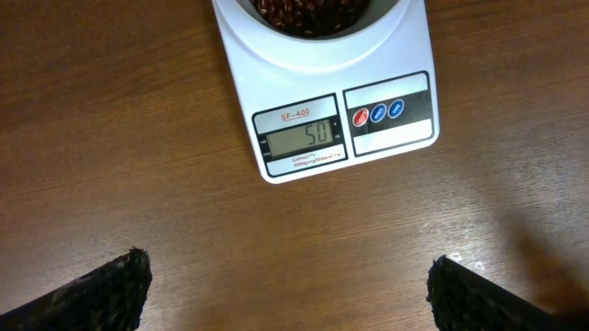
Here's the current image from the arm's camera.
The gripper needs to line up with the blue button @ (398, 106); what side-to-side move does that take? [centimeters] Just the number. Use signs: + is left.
-8.3

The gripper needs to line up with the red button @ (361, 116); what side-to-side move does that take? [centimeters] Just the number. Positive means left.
-5.3

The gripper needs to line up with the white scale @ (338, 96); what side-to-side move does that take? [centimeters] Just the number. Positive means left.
-3.4

